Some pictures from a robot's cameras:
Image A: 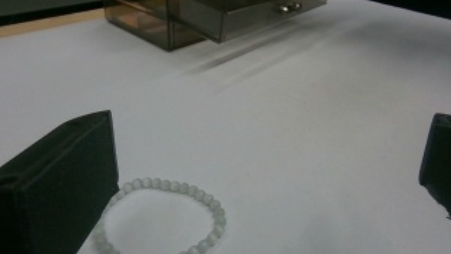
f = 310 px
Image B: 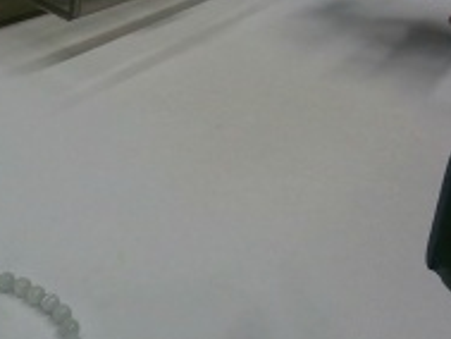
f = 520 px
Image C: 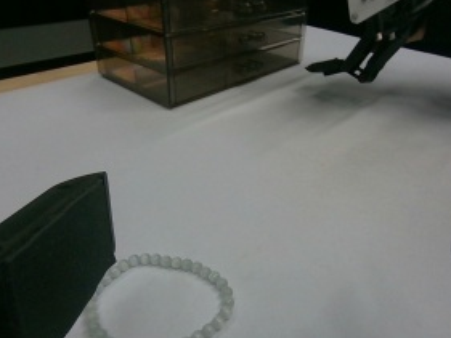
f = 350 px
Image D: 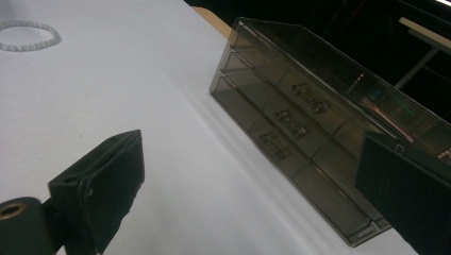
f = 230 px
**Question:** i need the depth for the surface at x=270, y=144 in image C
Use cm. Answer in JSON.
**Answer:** {"estimate_cm": 30.1}

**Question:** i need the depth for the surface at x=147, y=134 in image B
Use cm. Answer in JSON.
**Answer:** {"estimate_cm": 25.5}

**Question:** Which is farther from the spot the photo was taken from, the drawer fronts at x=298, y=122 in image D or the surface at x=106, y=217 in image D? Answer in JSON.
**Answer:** {"estimate": "drawer fronts at x=298, y=122 in image D"}

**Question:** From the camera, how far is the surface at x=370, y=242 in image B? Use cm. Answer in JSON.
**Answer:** {"estimate_cm": 22.9}

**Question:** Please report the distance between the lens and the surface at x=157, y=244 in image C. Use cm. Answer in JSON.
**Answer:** {"estimate_cm": 20.3}

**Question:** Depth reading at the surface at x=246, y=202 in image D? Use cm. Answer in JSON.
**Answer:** {"estimate_cm": 21.0}

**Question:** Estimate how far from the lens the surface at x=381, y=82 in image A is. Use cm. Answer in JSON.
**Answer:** {"estimate_cm": 32.0}

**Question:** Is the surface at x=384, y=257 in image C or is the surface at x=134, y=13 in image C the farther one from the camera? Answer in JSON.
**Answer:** {"estimate": "surface at x=134, y=13 in image C"}

